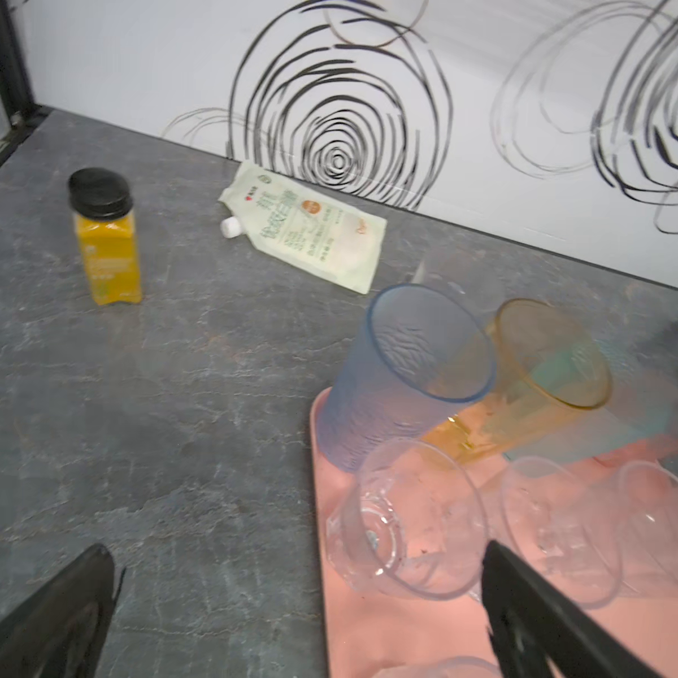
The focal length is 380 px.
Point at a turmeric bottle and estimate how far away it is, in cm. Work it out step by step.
Location: (100, 199)
Opposite edges: (97, 168), (111, 302)
Size in pixels = √((111 - 97)² + (302 - 168)²) = 135 px
True size ≈ 10.5 cm
Depth = focal length × true size / size in pixels = 380 × 10.5 / 135 = 29.6 cm
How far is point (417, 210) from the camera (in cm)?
61.8
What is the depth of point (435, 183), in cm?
58.6
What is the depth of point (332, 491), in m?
0.306
